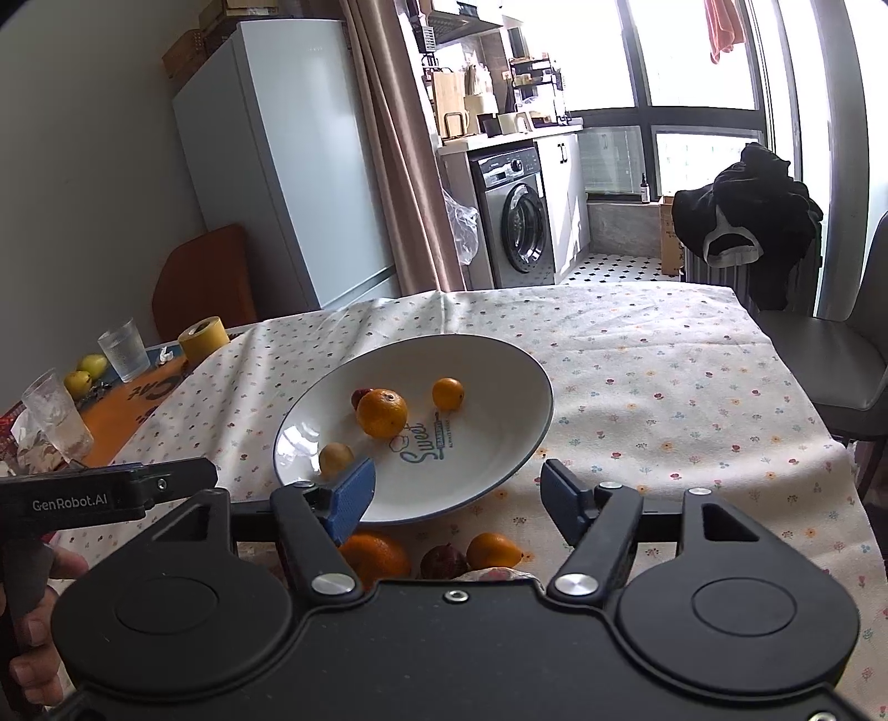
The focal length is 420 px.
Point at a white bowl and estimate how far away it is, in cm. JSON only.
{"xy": [445, 459], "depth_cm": 28.5}
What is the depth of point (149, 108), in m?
0.894
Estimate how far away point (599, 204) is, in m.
2.507
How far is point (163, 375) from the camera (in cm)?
56.0
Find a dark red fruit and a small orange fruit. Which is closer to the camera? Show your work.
Dark red fruit: pixel (442, 564), depth ≈ 19.9 cm
Small orange fruit: pixel (381, 414), depth ≈ 30.6 cm
Compare the depths: 19.9 < 30.6
Closer: dark red fruit
